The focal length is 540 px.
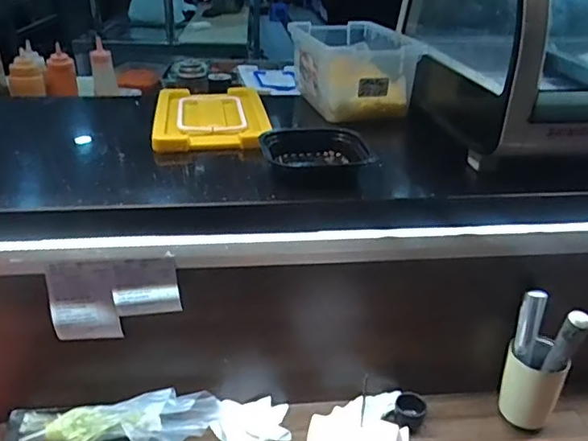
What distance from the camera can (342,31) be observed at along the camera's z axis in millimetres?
1039

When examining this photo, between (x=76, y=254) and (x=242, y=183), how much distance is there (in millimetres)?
212

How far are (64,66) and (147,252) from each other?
2.500 ft

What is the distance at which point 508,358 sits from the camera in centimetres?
75.2

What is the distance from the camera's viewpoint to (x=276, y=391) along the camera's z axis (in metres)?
0.803

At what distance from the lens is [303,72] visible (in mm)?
945

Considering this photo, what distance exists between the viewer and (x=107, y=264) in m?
0.664

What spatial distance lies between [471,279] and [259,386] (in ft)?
1.130

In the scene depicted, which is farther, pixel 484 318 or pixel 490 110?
pixel 484 318

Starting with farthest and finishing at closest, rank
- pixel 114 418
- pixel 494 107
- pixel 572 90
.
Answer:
pixel 572 90
pixel 114 418
pixel 494 107

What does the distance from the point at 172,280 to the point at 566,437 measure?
0.591 meters

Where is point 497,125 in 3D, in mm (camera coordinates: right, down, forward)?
(233, -110, 622)

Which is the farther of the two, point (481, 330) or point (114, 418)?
point (481, 330)

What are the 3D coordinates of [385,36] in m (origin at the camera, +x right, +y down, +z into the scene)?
(0.164, -0.330, 0.971)

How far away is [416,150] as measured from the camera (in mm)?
909

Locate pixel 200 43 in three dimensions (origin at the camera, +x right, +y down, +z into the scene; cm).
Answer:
(-42.4, -79.9, 244.8)

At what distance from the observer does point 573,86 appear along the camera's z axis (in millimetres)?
872

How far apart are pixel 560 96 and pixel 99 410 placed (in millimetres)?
862

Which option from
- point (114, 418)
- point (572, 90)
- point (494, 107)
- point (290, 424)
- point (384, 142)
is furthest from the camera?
point (384, 142)

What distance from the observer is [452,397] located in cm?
79.9

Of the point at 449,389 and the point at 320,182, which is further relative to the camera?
the point at 449,389

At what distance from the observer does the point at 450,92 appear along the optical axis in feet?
2.645

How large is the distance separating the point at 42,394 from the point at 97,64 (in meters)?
0.735
